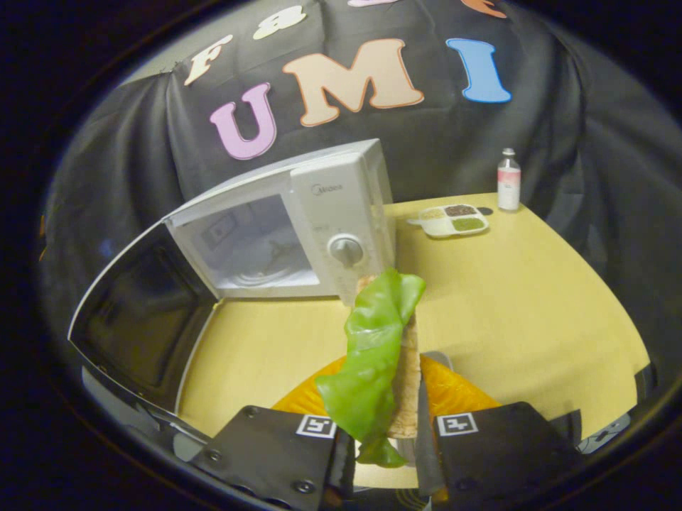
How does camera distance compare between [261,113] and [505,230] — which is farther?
[261,113]

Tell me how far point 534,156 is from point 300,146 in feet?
2.422

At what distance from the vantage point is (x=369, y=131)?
0.555 meters

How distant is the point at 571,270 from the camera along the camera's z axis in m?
0.249

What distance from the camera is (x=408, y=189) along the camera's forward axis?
0.640 metres

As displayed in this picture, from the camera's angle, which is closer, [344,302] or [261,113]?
[344,302]

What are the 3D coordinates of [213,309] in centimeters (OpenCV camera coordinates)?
(-31.5, 14.2, 47.4)

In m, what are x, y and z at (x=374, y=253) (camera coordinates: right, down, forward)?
(0.042, -0.003, 0.289)

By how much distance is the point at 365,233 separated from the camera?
26.9 cm

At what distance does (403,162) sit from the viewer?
58.9cm

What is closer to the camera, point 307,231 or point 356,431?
point 356,431

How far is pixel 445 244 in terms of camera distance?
43.4 centimetres

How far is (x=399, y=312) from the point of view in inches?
4.49

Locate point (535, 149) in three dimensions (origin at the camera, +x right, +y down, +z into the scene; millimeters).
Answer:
(566, -386, 426)

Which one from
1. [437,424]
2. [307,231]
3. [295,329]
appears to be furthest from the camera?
[295,329]

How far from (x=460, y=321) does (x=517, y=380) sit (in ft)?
0.428

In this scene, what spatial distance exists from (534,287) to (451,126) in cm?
52.2

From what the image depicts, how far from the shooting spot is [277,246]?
18.99 inches

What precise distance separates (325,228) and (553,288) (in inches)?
14.68

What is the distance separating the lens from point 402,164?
59.5 centimetres

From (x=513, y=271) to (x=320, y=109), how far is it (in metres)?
0.678

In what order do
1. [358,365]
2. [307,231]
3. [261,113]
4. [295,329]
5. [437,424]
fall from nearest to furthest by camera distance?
[437,424]
[358,365]
[307,231]
[295,329]
[261,113]

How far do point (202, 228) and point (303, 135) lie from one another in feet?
1.417
